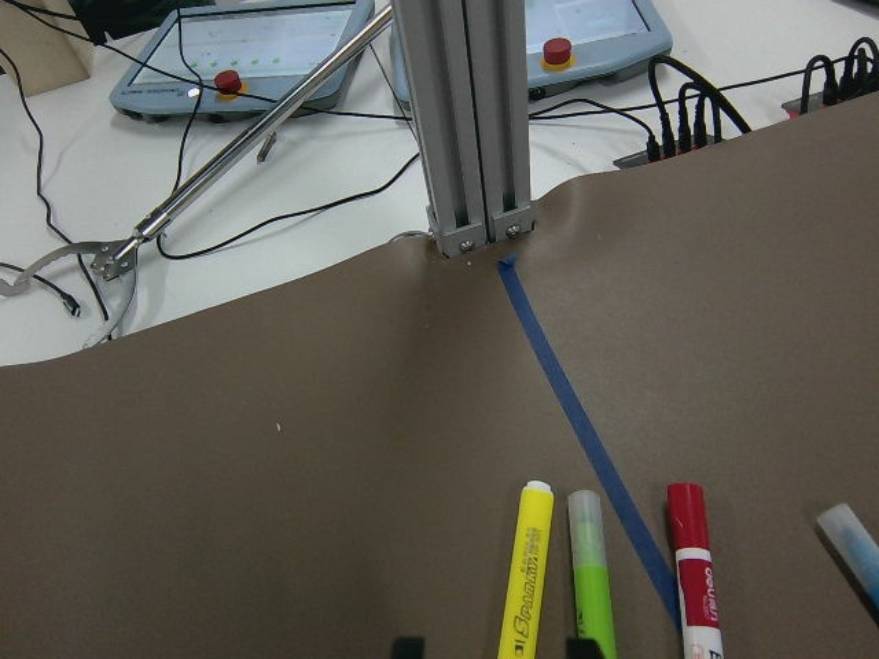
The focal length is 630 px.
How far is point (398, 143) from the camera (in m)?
0.68
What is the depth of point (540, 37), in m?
0.71
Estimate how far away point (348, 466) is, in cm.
34.7
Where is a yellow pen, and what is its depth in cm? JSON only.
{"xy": [519, 625], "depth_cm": 28.5}
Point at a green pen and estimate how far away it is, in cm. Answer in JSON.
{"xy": [584, 504], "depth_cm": 30.5}
